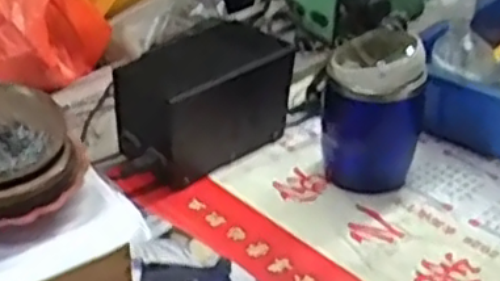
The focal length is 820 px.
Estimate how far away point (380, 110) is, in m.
0.724
